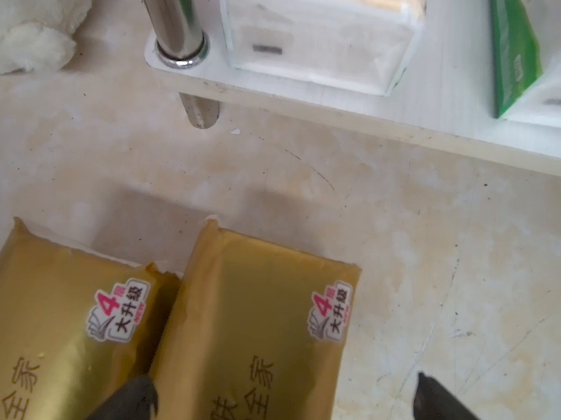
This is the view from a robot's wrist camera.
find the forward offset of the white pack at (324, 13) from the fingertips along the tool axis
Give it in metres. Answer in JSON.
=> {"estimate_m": 0.094}
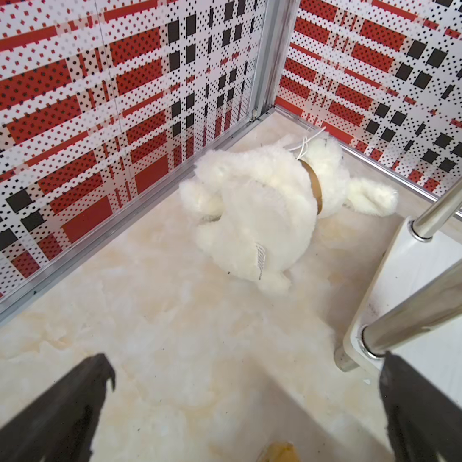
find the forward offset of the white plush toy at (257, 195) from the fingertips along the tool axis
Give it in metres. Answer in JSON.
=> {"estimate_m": 0.193}
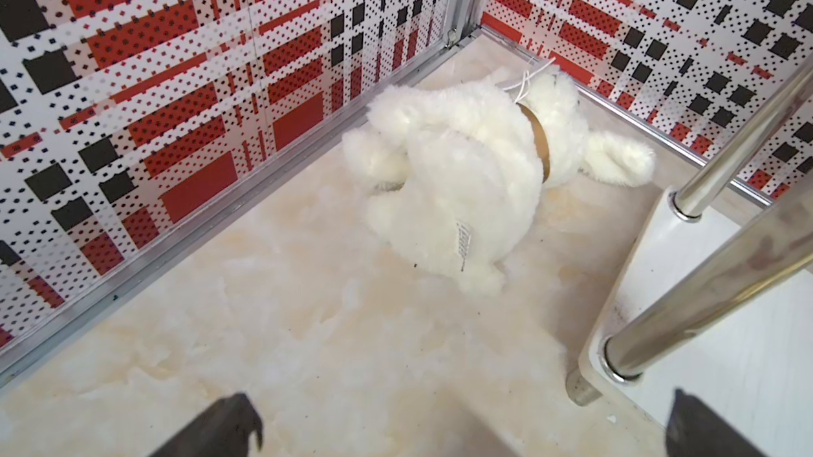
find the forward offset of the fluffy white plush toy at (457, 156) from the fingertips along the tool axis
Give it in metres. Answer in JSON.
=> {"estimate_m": 0.206}
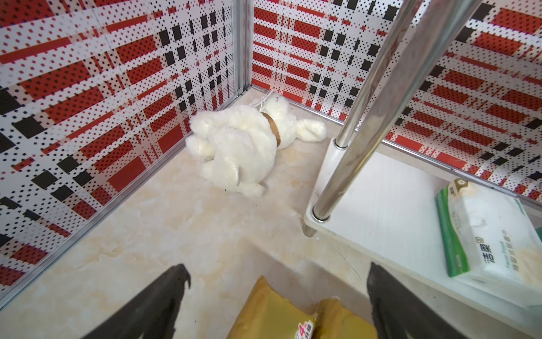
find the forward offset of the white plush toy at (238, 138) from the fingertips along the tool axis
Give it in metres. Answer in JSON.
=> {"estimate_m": 0.220}
